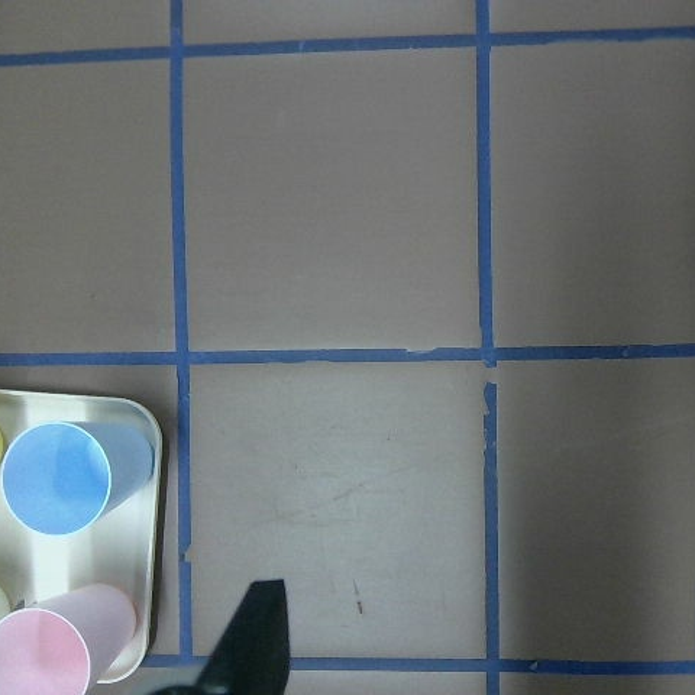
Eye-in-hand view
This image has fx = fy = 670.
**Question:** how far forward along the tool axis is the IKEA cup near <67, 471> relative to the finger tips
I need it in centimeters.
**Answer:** 33.0

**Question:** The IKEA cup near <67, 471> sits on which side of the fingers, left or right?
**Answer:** left

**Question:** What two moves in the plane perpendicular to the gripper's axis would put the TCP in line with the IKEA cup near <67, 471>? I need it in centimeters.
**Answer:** left by 28.6 / down by 6.7

